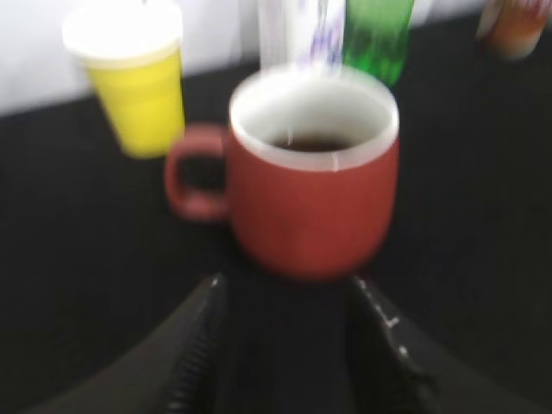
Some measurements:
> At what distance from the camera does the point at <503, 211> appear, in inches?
10.0 in.
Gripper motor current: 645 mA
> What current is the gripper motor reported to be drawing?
645 mA
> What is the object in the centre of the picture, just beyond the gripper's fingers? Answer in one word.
Mug
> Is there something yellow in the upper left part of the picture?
Yes, there is.
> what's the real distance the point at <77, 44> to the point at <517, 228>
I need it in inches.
11.1 in.
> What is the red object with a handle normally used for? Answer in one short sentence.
It is used for drinking hot drinks such as coffee or tea.
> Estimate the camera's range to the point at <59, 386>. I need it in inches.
7.3 in.
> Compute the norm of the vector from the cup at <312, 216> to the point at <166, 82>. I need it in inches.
5.8 in.
